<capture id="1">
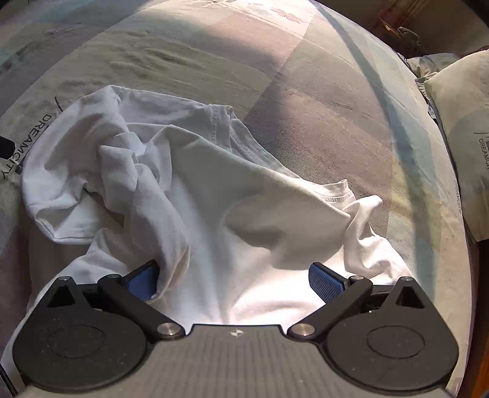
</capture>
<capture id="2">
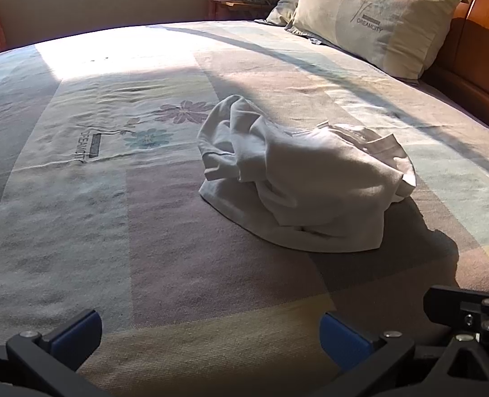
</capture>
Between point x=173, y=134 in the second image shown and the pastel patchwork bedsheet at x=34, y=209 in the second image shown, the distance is 23.1 centimetres.
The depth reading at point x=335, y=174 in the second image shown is 30.1 centimetres.
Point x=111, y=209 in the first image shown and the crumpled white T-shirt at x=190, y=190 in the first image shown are 7.6 centimetres apart.
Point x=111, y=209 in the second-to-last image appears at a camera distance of 15.5 centimetres.
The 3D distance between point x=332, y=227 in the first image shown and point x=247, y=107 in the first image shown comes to 17.8 centimetres.
